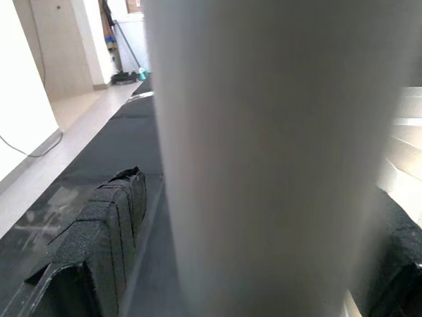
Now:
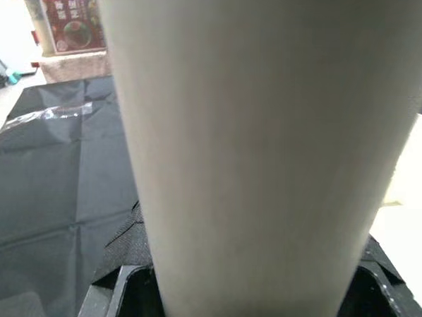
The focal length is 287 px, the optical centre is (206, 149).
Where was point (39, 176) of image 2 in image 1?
[145, 137]
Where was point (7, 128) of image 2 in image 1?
[130, 101]
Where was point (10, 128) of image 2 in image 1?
[133, 101]
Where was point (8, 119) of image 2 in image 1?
[132, 95]
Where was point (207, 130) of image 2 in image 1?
out of view
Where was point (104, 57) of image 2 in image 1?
hidden
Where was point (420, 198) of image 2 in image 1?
out of view
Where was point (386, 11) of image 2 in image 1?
out of view
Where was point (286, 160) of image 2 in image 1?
out of view
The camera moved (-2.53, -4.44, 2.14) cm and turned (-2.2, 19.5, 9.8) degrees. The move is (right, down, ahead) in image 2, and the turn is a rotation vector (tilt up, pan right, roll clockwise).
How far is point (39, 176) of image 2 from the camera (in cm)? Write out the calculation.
In image 1: (145, 137)
Lens distortion: small
Corrected for the turn = (145, 137) rotated by (2.2, -19.5, -9.8) degrees = (28, 145)
Parallax in y = 145 - 176 = -31 px
Pixels from centre = 145 - 149 = -4 px
Depth = (focal length × move down - pixels from centre × move ahead) / parallax = (287 × (-4.44) - (-4) × 2.14) / (-31) = (-1274.28 - (-8.56)) / (-31) = -1265.72 / (-31) = 40.8 cm
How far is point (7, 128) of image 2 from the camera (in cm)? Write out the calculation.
In image 1: (130, 101)
Lens distortion: small
Corrected for the turn = (130, 101) rotated by (2.2, -19.5, -9.8) degrees = (-1, 106)
Parallax in y = 106 - 128 = -22 px
Pixels from centre = 106 - 149 = -43 px
Depth = (focal length × move down - pixels from centre × move ahead) / parallax = (287 × (-4.44) - (-43) × 2.14) / (-22) = (-1274.28 - (-92.02)) / (-22) = -1182.26 / (-22) = 53.7 cm
